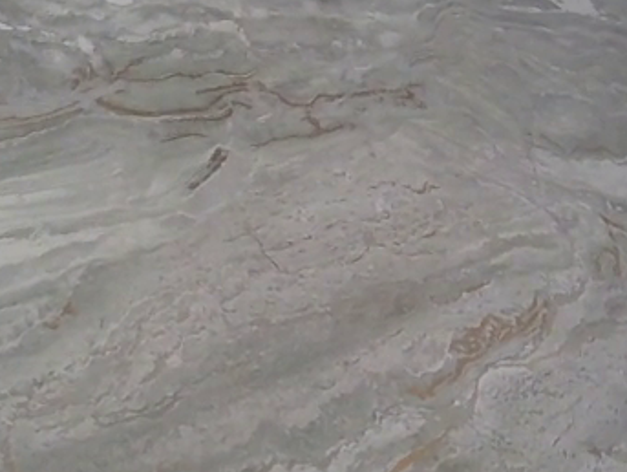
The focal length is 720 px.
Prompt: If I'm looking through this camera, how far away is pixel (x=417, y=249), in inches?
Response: 11.4 inches, roughly.

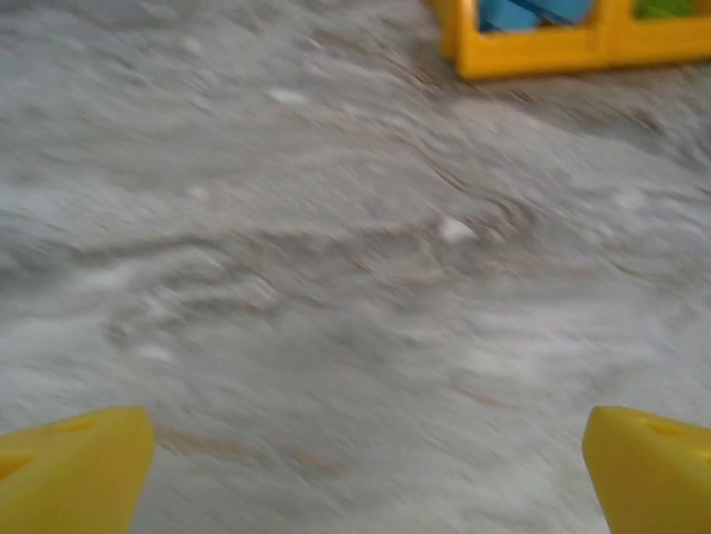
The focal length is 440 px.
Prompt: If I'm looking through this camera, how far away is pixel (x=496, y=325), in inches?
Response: 10.3 inches, roughly.

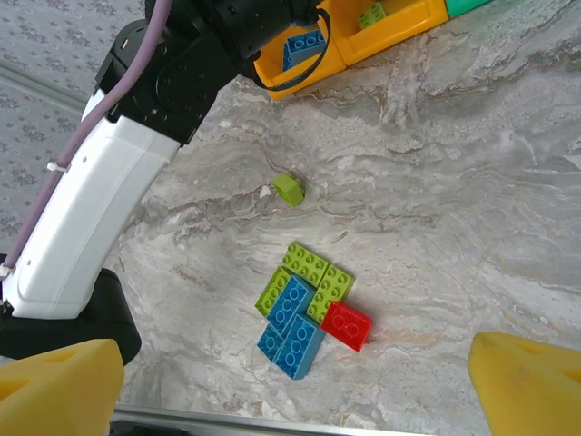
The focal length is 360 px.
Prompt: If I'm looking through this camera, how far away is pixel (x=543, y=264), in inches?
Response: 11.1 inches, roughly.

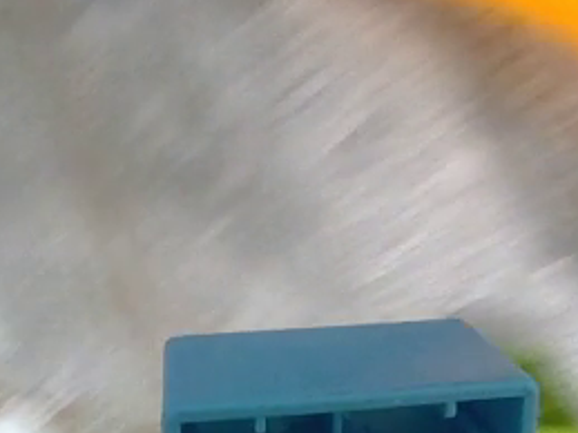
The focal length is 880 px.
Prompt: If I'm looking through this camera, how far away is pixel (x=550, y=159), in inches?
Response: 9.3 inches, roughly.

